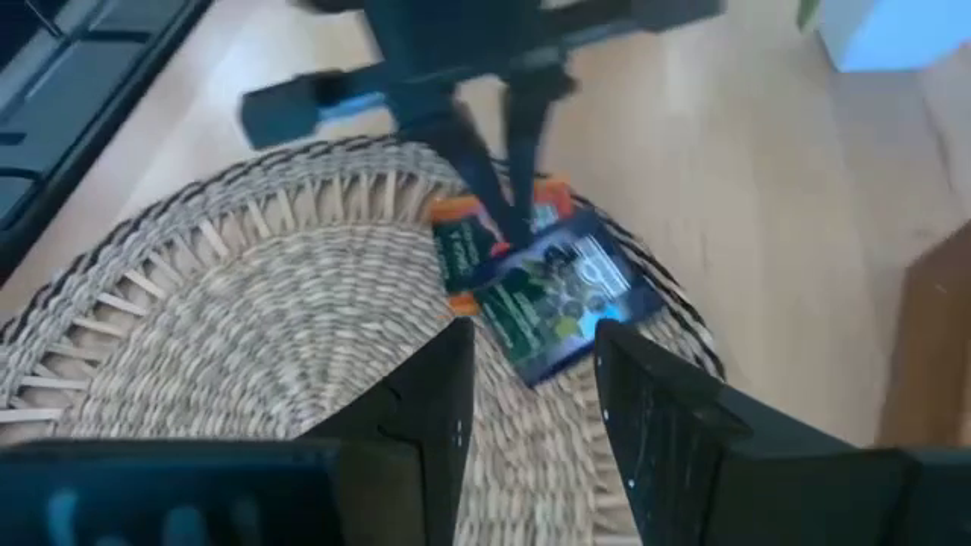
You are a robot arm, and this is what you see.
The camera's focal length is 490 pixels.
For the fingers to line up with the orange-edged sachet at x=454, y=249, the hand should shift 1.0 in left.
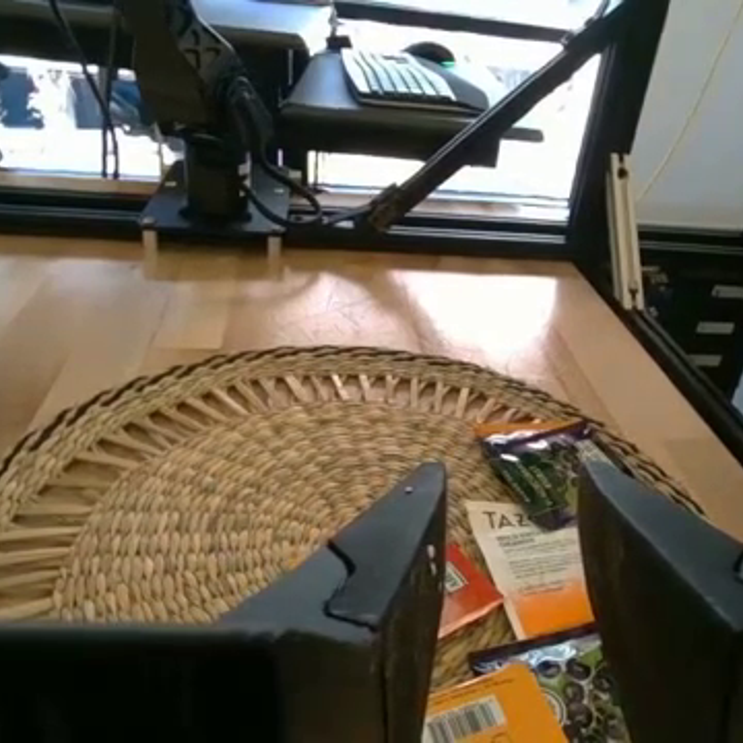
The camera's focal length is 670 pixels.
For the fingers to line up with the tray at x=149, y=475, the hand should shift 6.3 in left.
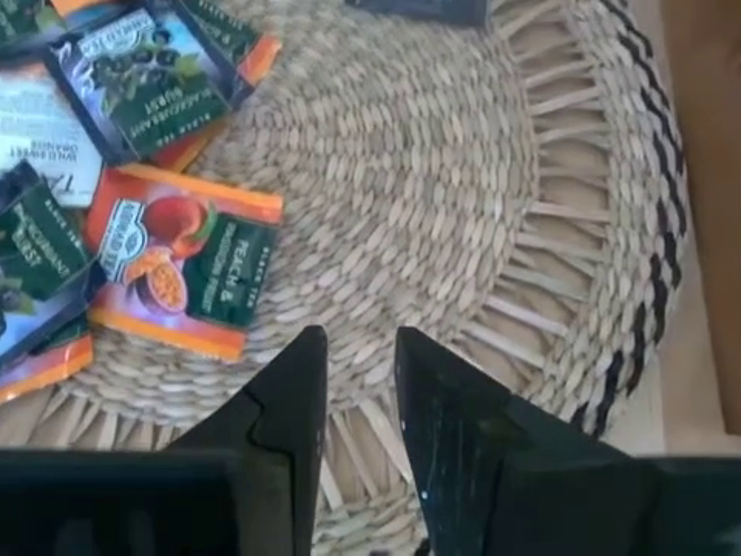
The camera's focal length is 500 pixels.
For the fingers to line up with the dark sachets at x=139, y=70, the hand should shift 3.3 in left.
